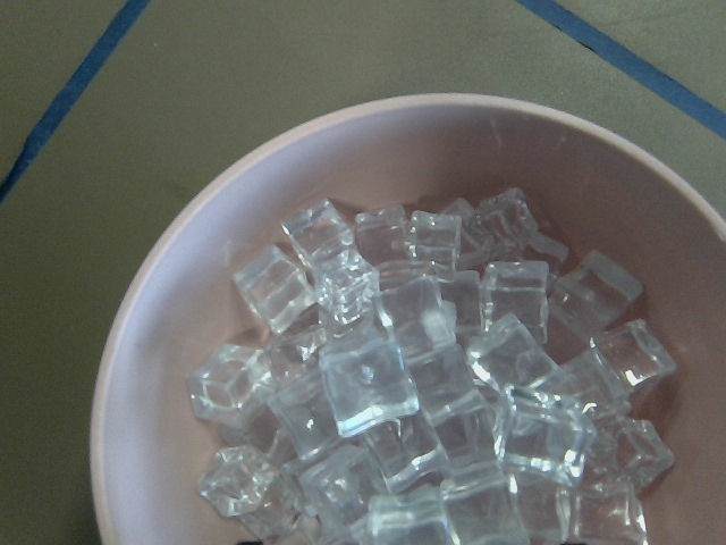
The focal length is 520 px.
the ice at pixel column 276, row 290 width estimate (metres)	0.03
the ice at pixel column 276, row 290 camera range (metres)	0.20
